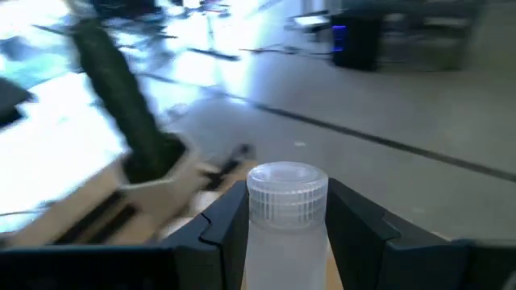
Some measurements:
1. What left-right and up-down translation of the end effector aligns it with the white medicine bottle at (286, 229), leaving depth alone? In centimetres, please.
0.2 cm to the left, then 0.5 cm down
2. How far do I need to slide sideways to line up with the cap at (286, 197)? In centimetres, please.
0.2 cm to the left
